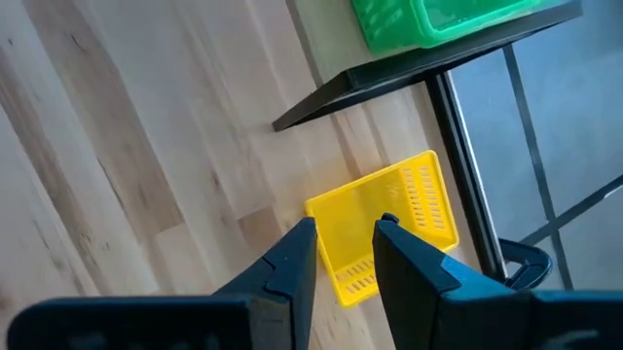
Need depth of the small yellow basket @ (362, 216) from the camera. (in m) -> 0.369 m.
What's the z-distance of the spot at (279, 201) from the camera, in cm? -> 33.4 cm.
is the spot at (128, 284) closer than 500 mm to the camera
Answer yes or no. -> Yes.
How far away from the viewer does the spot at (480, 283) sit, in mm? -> 63 mm.
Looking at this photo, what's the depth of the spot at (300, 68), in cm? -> 34.0 cm.
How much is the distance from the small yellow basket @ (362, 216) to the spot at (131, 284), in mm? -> 242 mm.
